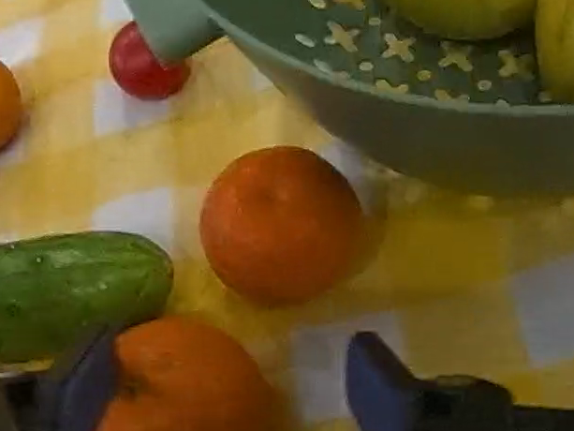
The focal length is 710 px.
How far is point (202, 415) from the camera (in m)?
0.15
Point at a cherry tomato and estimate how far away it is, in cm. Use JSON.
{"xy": [131, 79], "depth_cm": 24.0}
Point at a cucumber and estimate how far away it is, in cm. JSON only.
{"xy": [11, 303], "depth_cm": 19.0}
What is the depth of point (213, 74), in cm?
24.8
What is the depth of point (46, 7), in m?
0.31
